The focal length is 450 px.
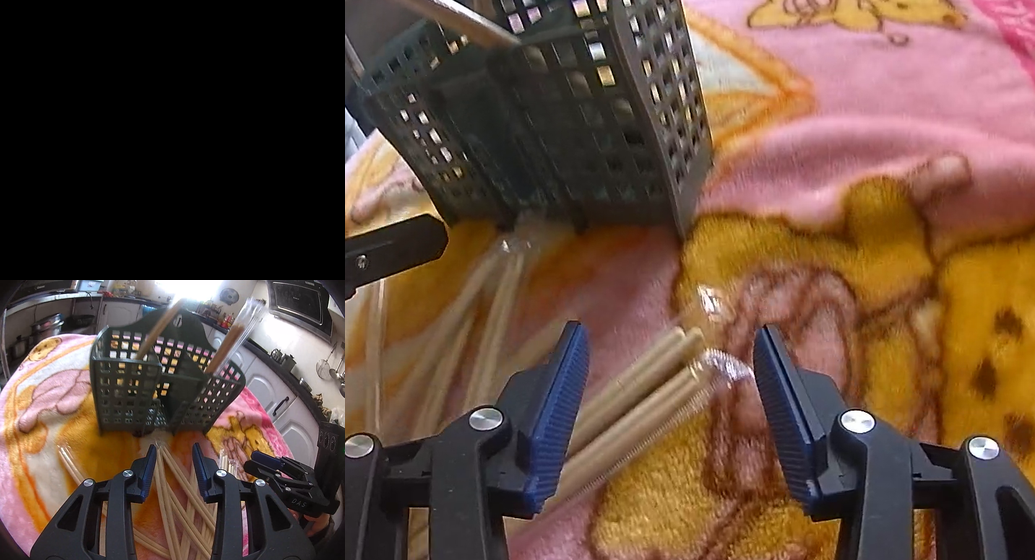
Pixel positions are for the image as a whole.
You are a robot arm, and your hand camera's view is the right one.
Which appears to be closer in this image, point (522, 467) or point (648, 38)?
point (522, 467)

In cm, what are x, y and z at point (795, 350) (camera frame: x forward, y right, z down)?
(16.1, 3.9, 2.7)

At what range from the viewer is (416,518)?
0.458ft

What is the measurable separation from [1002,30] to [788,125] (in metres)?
0.241

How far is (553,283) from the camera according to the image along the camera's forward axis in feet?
0.684

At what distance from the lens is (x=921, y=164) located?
0.185 metres

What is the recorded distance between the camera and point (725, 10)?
375mm

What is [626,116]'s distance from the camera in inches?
6.30

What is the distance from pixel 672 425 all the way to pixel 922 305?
0.344 feet

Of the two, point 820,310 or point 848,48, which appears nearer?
point 820,310

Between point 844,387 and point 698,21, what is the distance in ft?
1.189

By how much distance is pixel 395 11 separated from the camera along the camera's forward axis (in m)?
0.846

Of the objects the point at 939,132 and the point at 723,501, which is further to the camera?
the point at 939,132

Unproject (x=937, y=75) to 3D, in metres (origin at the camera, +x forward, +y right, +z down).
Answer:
(0.239, 0.168, -0.131)

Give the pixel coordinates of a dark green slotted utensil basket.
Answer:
(567, 128)

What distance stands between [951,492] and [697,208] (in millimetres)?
174

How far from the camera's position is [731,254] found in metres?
0.194

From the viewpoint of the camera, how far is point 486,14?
195mm
